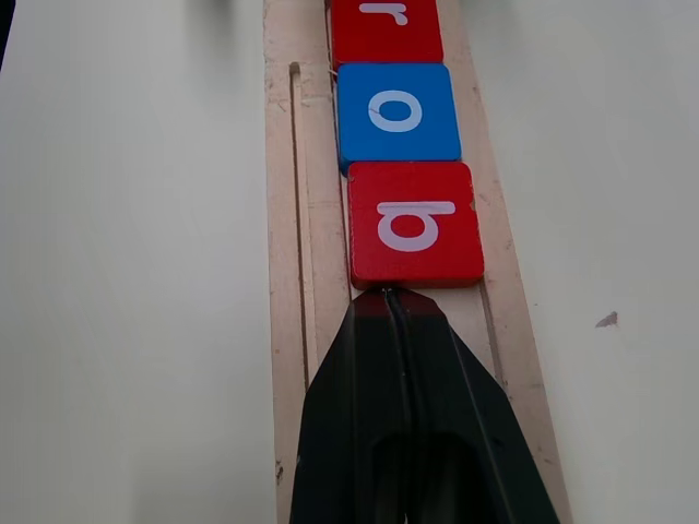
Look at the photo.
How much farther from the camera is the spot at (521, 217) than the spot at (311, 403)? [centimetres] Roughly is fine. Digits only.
5
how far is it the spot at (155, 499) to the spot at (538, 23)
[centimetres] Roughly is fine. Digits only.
16
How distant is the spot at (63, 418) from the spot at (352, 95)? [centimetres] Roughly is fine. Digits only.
10
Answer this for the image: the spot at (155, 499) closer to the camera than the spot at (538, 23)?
yes
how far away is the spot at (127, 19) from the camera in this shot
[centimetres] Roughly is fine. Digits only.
13
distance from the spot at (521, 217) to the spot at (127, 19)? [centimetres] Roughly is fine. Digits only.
13
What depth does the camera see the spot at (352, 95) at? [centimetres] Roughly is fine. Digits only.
11
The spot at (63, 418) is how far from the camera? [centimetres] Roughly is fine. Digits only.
9
